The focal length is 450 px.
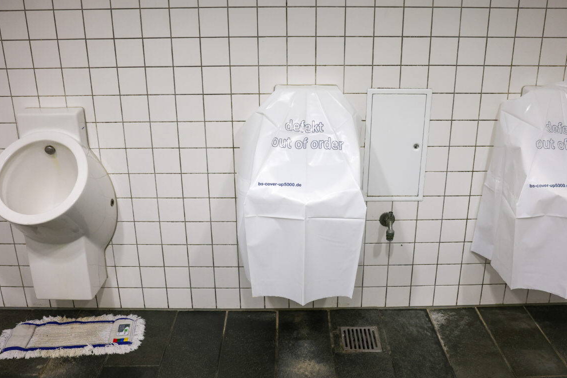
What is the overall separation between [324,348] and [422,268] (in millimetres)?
665

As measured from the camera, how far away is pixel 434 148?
2130mm

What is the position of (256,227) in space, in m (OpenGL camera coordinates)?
(-0.10, -0.14, -1.69)

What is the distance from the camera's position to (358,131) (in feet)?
5.96

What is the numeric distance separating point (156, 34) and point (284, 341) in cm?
153

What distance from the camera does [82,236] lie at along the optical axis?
205 cm

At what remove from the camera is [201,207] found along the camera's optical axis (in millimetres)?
2245

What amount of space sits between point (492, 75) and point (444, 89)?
228 millimetres

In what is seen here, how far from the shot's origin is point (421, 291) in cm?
238

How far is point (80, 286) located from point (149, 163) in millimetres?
645

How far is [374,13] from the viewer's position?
1.95m

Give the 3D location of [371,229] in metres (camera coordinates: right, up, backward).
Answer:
(0.44, -0.20, -2.25)

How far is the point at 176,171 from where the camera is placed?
7.17ft

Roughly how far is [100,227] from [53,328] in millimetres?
603

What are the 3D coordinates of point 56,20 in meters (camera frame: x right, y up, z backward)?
(-0.99, 0.74, -1.99)

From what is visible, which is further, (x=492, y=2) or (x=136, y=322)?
(x=136, y=322)

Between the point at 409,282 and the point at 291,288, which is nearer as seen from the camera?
the point at 291,288

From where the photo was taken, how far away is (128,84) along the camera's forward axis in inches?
81.3

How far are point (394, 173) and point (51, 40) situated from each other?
1675mm

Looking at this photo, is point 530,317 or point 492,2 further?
point 530,317

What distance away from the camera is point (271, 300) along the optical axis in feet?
7.83
